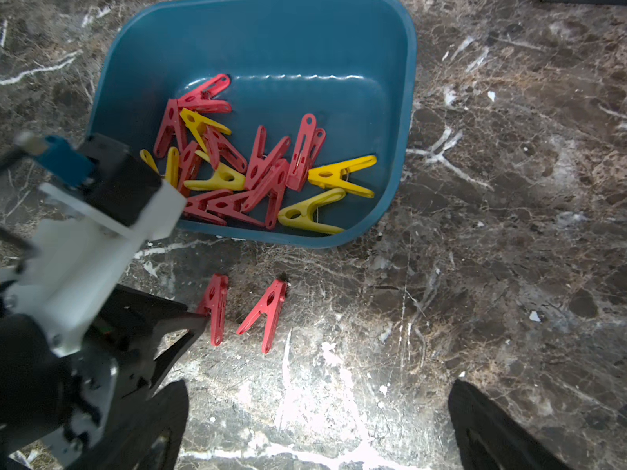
[request] The brown marble-patterned table near x=555, y=244 and the shallow teal-blue plastic storage box near x=408, y=81: which one is nearer to the camera?
[reply] shallow teal-blue plastic storage box
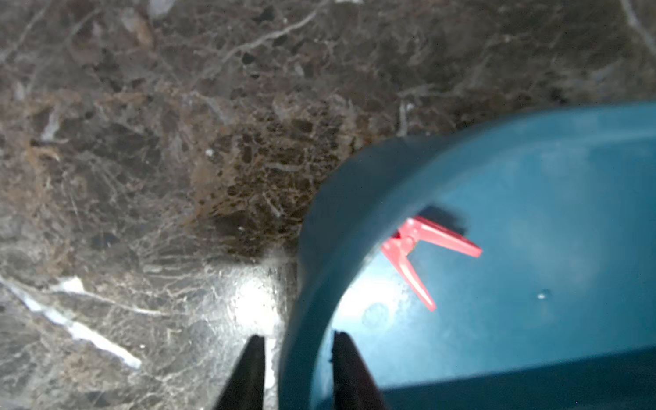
[request] The spot at x=188, y=96 and the spot at x=560, y=292: which one is nearer to the camera?
[reply] spot at x=188, y=96
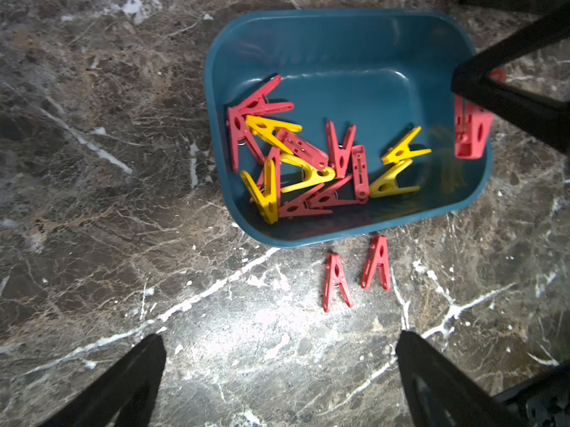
[request] The red plastic clothespin near x=471, y=132 and the spot at x=309, y=274: which one is nearer to the camera?
[reply] red plastic clothespin near x=471, y=132
